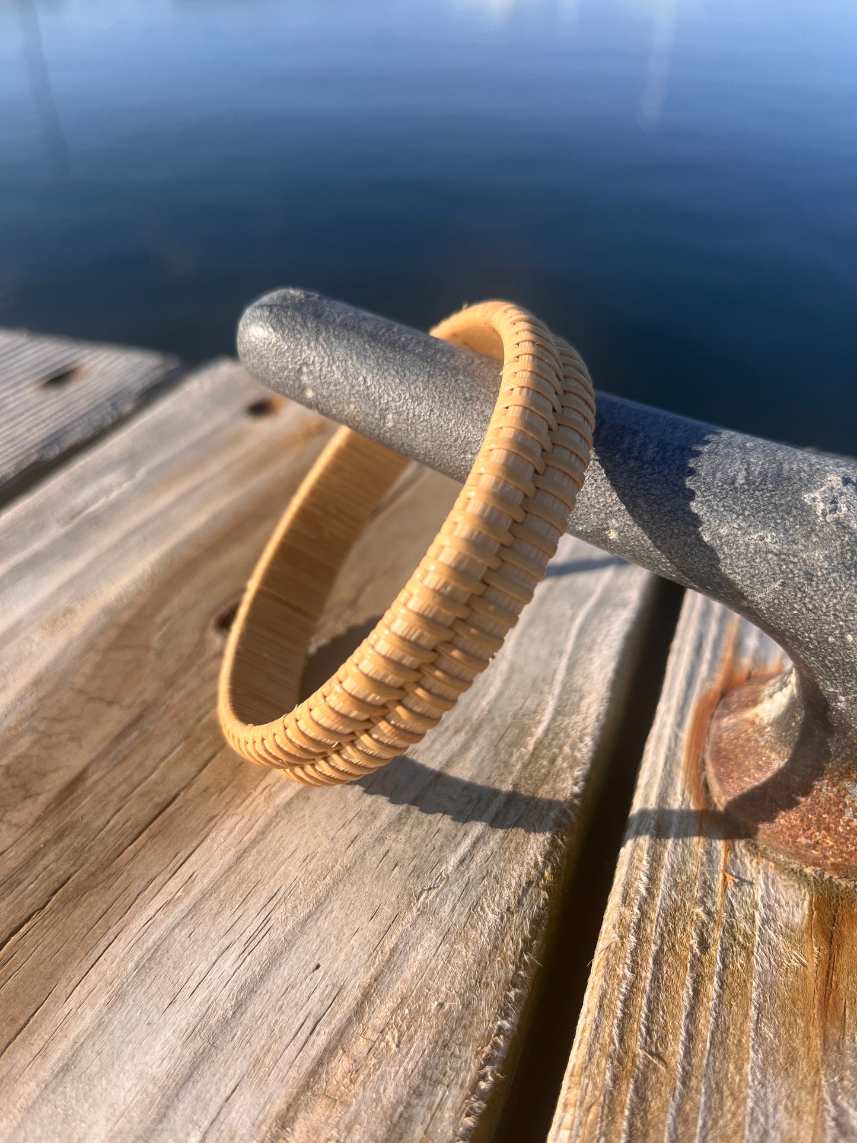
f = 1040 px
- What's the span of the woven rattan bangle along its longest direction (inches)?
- ~2.8 inches
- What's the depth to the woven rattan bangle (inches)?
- ~5.2 inches
